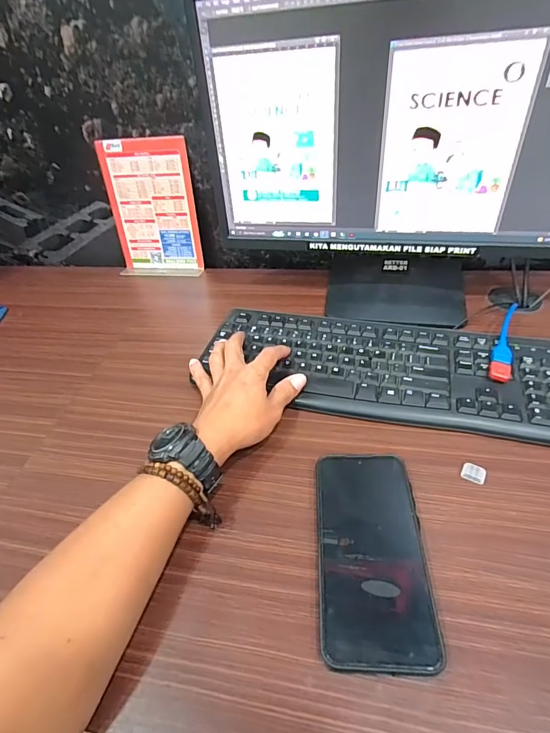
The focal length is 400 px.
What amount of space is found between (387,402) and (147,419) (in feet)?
0.890

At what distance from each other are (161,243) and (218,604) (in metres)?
0.574

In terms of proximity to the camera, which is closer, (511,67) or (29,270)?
(511,67)

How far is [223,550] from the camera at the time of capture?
0.339m

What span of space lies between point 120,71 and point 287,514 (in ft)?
2.073

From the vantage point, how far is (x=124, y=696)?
27.5 cm

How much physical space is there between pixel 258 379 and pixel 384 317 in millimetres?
220

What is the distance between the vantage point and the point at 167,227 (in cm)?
68.1

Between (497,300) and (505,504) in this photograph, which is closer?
(505,504)

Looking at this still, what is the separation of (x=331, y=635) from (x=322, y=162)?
1.586 feet

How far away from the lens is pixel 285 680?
0.898ft

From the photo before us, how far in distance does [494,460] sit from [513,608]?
12.0 centimetres

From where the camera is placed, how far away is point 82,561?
0.270 meters

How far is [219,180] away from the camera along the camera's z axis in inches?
20.98

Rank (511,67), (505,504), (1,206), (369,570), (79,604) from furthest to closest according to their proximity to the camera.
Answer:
(1,206) > (511,67) > (505,504) > (369,570) > (79,604)

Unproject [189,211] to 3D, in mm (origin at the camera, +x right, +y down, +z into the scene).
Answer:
(-142, -259, 659)

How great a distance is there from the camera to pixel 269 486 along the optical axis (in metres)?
0.382

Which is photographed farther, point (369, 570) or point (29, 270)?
point (29, 270)

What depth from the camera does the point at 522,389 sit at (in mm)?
416

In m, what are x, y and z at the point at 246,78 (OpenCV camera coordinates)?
(-0.033, -0.333, 0.452)

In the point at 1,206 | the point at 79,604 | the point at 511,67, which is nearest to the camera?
the point at 79,604

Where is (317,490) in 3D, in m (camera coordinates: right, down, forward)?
(0.037, 0.110, 0.364)

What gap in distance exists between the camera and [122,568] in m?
0.277
